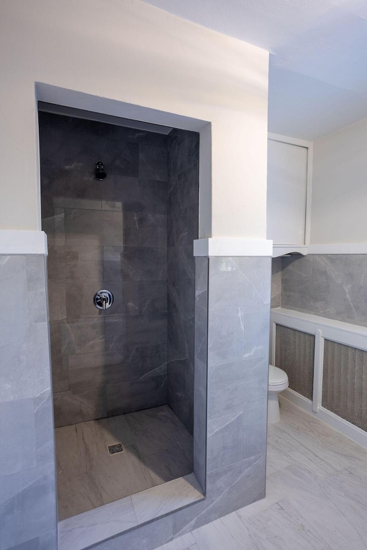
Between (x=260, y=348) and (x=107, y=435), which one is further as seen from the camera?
(x=107, y=435)

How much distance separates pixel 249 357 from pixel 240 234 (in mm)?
663

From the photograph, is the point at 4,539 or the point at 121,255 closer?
the point at 4,539

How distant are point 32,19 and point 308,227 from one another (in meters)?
2.37

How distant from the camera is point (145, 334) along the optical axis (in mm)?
2443

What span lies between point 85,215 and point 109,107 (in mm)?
1053

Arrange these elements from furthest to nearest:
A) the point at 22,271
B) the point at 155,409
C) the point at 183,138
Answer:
the point at 155,409 > the point at 183,138 > the point at 22,271

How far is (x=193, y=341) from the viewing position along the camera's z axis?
2.05 metres

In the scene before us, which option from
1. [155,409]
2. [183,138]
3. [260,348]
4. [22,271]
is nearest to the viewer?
[22,271]

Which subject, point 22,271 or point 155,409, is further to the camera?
point 155,409

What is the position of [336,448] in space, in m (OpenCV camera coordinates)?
(1.10, 1.25, 2.05)

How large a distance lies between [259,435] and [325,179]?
2084 millimetres

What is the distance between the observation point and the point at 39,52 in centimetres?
106

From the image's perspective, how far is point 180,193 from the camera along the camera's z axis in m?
2.19

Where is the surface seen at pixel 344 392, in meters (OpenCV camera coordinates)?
(1.23, 0.90, 2.18)

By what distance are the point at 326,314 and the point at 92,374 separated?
202 cm

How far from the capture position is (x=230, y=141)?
1.42m

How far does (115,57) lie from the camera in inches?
45.9

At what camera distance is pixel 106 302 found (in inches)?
89.4

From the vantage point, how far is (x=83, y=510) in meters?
1.48

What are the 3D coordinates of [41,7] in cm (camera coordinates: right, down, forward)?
(-53, -99, 105)

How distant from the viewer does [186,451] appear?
6.44ft

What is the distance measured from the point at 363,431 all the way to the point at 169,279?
6.00 feet
